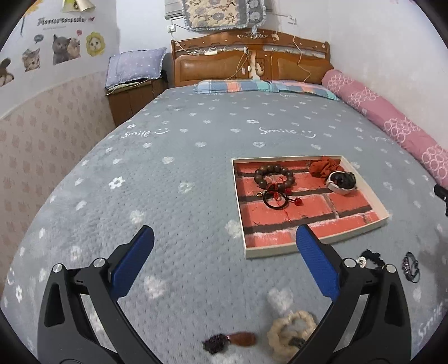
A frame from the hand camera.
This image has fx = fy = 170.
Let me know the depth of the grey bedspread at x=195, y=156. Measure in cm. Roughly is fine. 50
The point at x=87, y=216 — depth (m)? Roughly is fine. 0.31
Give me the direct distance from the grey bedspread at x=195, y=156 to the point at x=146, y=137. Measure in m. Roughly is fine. 0.28
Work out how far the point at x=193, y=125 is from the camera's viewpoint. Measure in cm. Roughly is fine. 70
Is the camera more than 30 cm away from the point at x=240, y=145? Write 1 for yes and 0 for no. 1
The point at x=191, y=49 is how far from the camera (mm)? 1471
